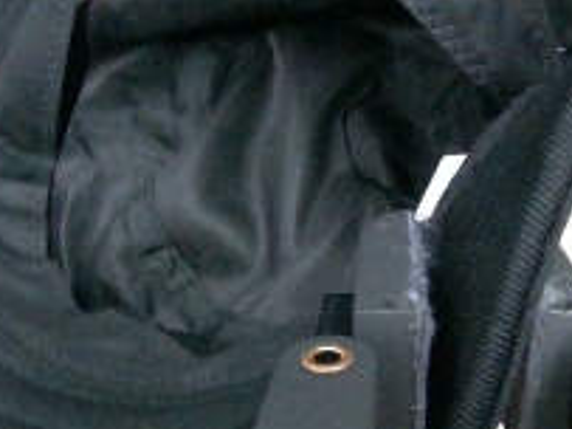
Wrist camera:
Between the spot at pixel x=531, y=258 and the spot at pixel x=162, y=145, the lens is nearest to the spot at pixel x=531, y=258.
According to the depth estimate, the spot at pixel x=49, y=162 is two hundred sixty-nine millimetres from the camera.
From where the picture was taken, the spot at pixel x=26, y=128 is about two hundred sixty-eight millimetres away.
